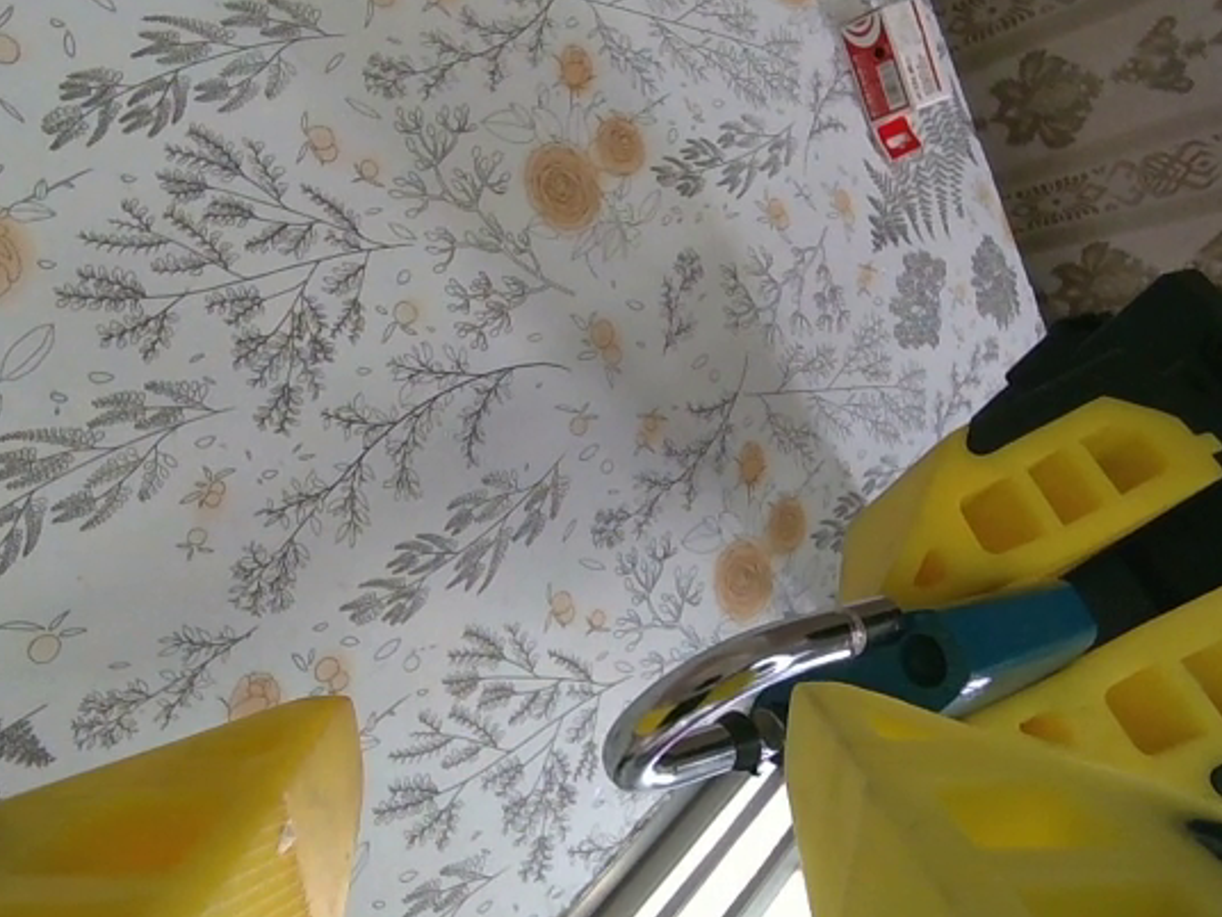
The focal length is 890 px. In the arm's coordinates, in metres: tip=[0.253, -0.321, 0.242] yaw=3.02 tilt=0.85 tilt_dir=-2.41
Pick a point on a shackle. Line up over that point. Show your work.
Shackle: pixel (735, 696)
Going straight down, the gripper lands at: (142, 614)
Offset right in the picture ≈ 0.023 m
Offset up in the picture ≈ 0.002 m
Picture right, in the arm's axes = (cos(yaw), sin(yaw)) = (cos(3.02), sin(3.02)) = (-0.993, 0.121)
Picture up, in the arm's axes = (-sin(yaw), cos(yaw)) = (-0.121, -0.993)
Move = offset right * picture right + offset up * picture up = 0.023 * (-0.993, 0.121) + 0.002 * (-0.121, -0.993) = (-0.023, 0.001) m
Target = tip + move = (0.253, -0.321) + (-0.023, 0.001) = (0.230, -0.320) m
Distance to move = sqrt((-0.023)^2 + 0.001^2) = 0.023 m
Already lined up (within 0.02 m)? 0.023 >= 0.02, so no
